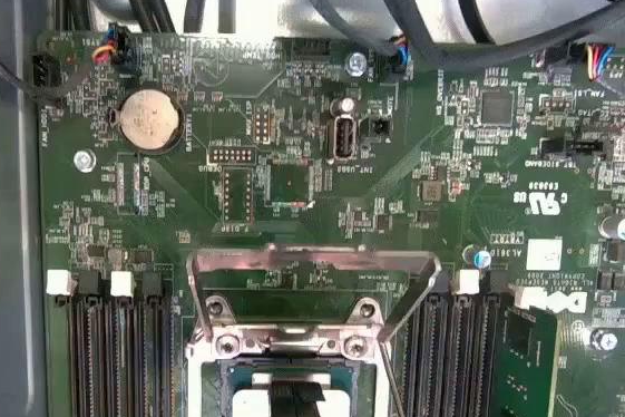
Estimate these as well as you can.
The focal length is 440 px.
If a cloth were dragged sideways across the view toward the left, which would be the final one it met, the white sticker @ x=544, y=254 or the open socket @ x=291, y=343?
the open socket

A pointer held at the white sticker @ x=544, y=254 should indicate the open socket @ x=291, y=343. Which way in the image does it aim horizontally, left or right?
left

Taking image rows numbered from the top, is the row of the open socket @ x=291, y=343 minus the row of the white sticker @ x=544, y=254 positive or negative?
positive

